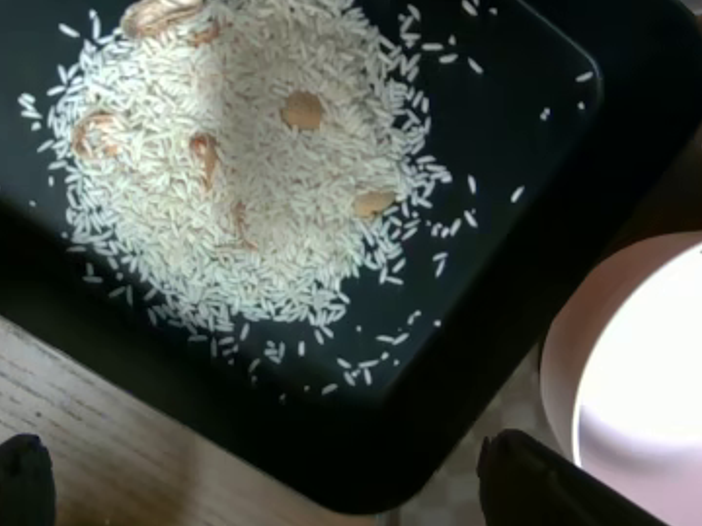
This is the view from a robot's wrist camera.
So how far away from us is the surface at column 39, row 49 in this picture?
Answer: About 19.2 cm from the camera.
Can you tell how far the surface at column 256, row 326 is from the camera?
Answer: Looks like 22.9 cm.
Which sits closer to the camera, the surface at column 498, row 338 or the surface at column 30, row 51, in this frame?
Answer: The closer one is the surface at column 30, row 51.
Depth estimate for the surface at column 168, row 234, please.
Answer: Estimated at 21.2 cm.
Please tell me the depth of the surface at column 47, row 283 as seen from the camera.
Answer: Roughly 20.5 cm.
Depth to the surface at column 687, row 0, please.
Answer: 22.8 cm or so.
